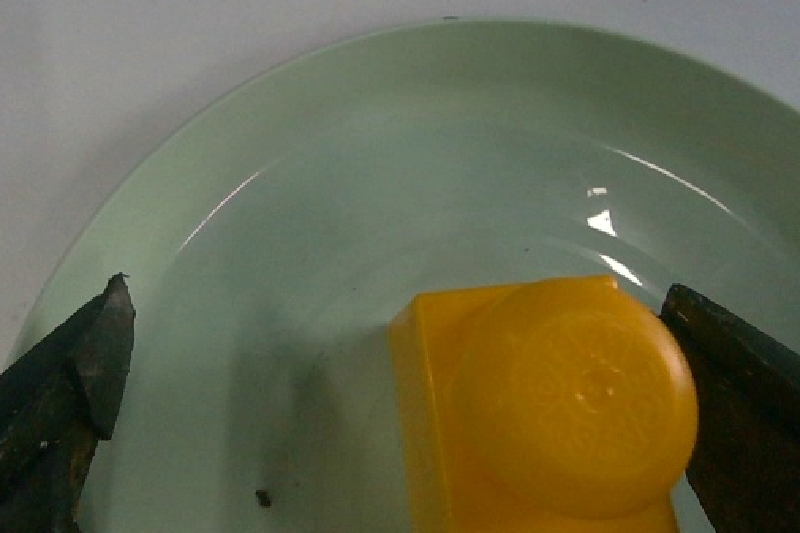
[request] How far back from the lens is the orange-yellow studded plastic brick at (550, 413)?
[reply] Its depth is about 2.7 inches.
[request] Left of the end effector or right of it, where's the orange-yellow studded plastic brick at (550, 413)?
[reply] From what I can see, right.
